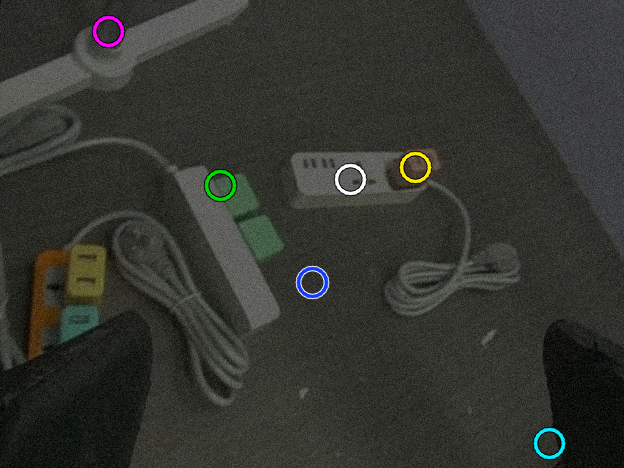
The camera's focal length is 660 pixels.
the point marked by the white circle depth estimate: 0.688 metres
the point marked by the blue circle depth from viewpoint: 0.653 metres
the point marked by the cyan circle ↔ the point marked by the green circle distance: 0.438 metres
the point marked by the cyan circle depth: 0.683 metres
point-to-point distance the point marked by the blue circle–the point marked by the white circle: 0.118 metres
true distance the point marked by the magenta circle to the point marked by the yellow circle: 0.319 metres
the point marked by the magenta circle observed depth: 0.603 metres
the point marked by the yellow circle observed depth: 0.672 metres
